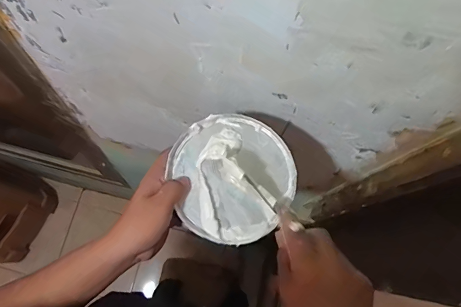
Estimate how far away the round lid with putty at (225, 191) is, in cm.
44.7
